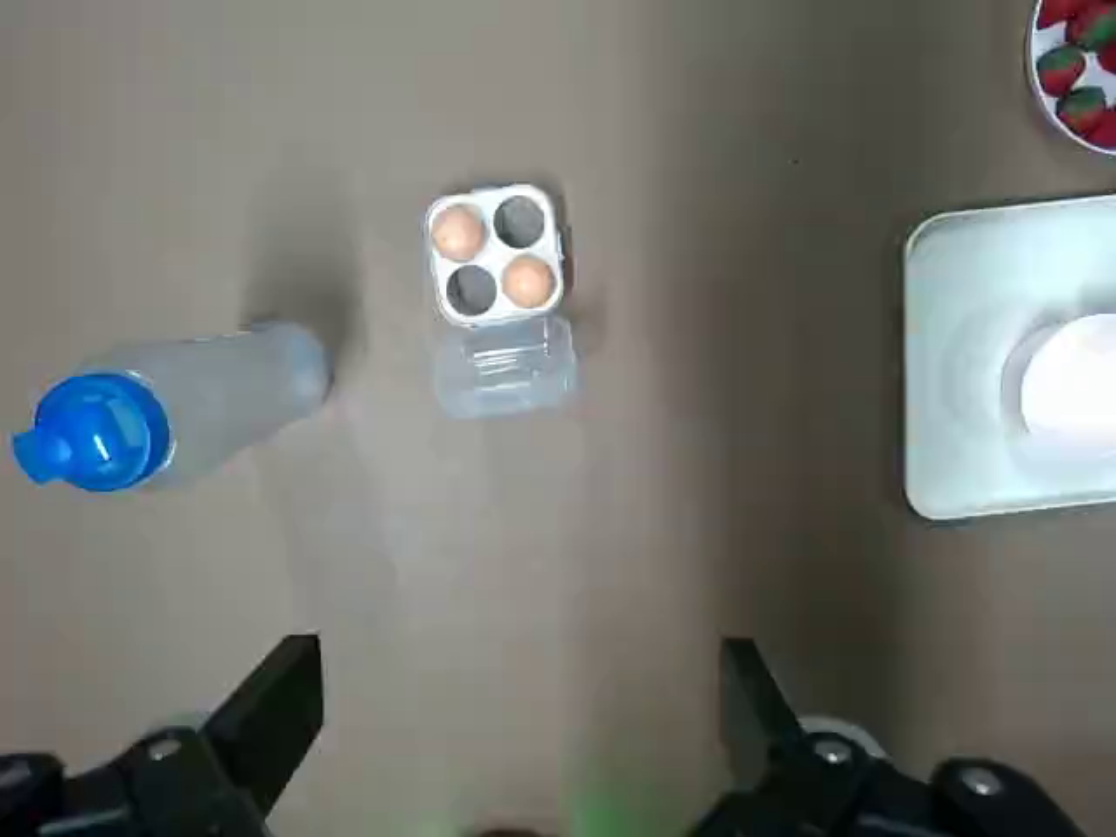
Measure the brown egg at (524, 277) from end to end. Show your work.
Physical size ≈ 4.0 cm
Opposite edges: (510, 263), (547, 300)
Apparent size = √((547 - 510)² + (300 - 263)²) = 52 px
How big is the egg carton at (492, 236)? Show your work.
Physical size ≈ 10.4 cm
Opposite edges: (485, 189), (505, 321)
Apparent size = √((505 - 485)² + (321 - 189)²) = 134 px
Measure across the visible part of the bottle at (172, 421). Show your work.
Physical size ≈ 8.3 cm
Opposite edges: (160, 342), (182, 481)
Apparent size = √((182 - 160)² + (481 - 342)²) = 141 px
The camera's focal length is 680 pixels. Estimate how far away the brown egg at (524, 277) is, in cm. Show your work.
Distance from the camera = focal length × physical size / apparent size = 680 × 4.0 / 52 = 52.3 cm
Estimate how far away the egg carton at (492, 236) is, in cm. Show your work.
Distance from the camera = focal length × physical size / apparent size = 680 × 10.4 / 134 = 52.8 cm
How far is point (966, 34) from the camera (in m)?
0.53
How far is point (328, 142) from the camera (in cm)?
54.7
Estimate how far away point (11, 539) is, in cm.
61.1
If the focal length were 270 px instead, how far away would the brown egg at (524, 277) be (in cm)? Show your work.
Distance from the camera = focal length × physical size / apparent size = 270 × 4.0 / 52 = 20.8 cm
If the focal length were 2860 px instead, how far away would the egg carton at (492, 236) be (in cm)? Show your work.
Distance from the camera = focal length × physical size / apparent size = 2860 × 10.4 / 134 = 222.0 cm
